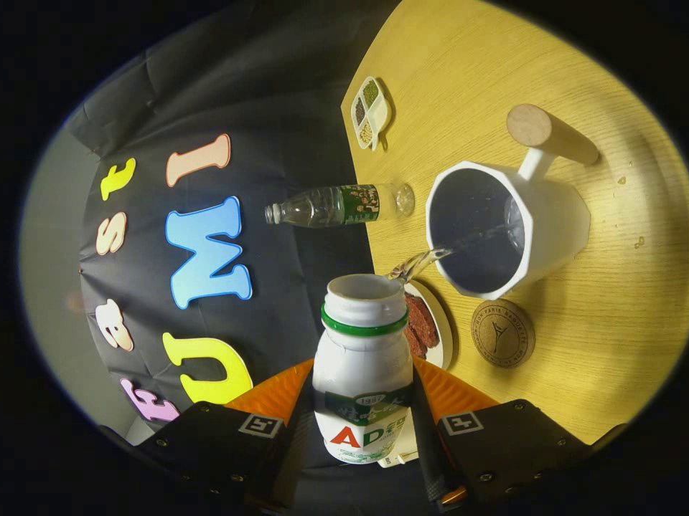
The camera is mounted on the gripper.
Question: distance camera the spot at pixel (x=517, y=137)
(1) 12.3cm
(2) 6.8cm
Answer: 2

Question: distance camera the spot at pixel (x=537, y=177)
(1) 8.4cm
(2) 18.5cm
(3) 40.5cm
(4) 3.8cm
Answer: 1

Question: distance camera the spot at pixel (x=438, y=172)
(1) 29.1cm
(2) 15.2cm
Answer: 1

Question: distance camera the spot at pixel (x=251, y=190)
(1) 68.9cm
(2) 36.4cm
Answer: 1

